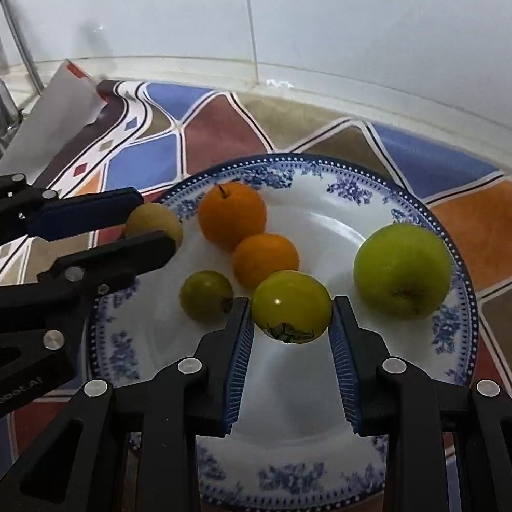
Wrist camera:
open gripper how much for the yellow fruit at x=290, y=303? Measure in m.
0.029 metres
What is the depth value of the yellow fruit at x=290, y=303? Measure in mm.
108 millimetres
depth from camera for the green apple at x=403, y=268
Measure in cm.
13.5 centimetres
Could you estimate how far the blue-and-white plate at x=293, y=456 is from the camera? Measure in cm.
11.6 centimetres
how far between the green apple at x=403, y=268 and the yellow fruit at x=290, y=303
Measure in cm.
5.7 centimetres
